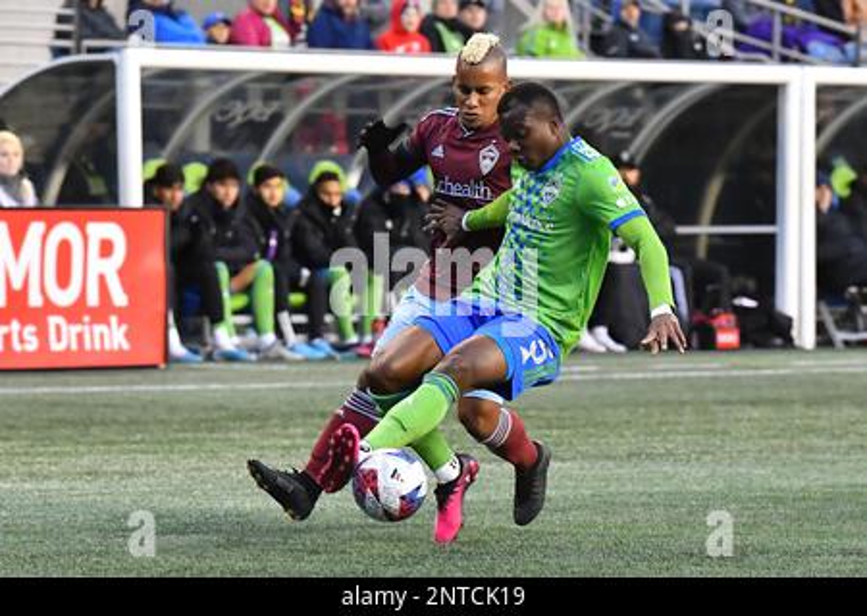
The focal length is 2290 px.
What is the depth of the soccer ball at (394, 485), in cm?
807.8
